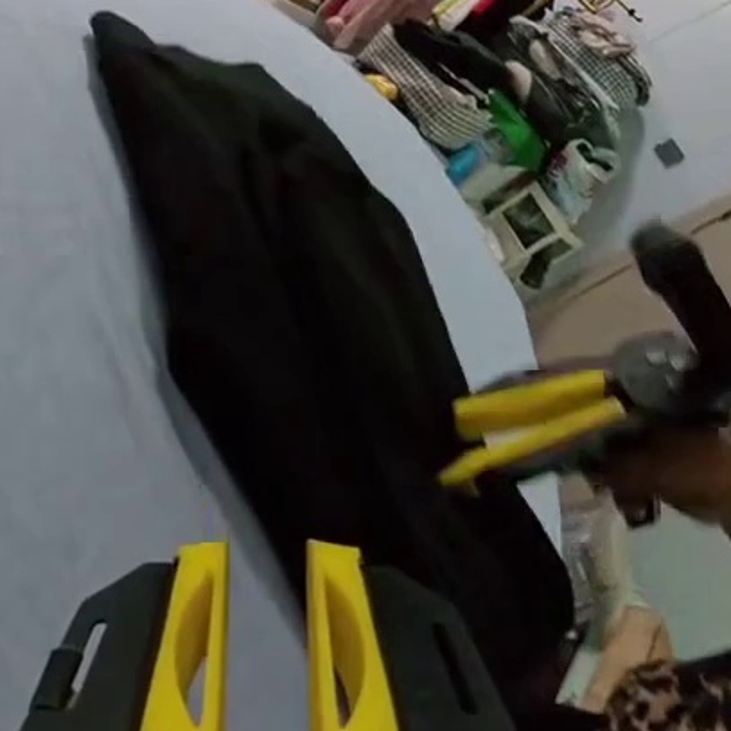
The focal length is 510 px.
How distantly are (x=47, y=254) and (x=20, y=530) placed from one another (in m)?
0.148

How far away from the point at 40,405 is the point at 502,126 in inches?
71.10

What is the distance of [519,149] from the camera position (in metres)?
1.707

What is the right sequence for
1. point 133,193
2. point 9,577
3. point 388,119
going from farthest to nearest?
point 388,119 > point 133,193 > point 9,577

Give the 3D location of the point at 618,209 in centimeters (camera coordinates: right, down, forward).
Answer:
(100.4, -68.1, 196.3)

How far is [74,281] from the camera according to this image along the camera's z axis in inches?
9.34

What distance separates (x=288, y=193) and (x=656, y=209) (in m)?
2.025

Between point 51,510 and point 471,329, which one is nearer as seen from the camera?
point 51,510

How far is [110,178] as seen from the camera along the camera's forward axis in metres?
0.297

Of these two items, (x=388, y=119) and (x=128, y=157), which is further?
(x=388, y=119)

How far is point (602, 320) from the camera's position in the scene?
2022 mm

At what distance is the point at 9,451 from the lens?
0.169 metres

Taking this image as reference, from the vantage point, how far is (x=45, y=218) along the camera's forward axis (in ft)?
0.805

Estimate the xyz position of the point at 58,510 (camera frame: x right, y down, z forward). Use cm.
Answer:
(-12.2, 5.1, 17.1)

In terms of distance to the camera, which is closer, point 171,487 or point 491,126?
point 171,487

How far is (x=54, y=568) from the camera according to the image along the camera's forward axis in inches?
6.18

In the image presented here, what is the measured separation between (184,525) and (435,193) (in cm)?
64.7

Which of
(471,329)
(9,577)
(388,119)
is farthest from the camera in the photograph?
(388,119)

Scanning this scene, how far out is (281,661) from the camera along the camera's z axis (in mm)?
209

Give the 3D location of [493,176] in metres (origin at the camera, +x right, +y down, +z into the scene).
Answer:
(0.455, -0.685, 1.808)

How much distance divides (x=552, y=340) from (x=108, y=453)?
2.139 m

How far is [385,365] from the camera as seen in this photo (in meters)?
0.298

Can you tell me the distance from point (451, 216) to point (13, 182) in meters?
0.584
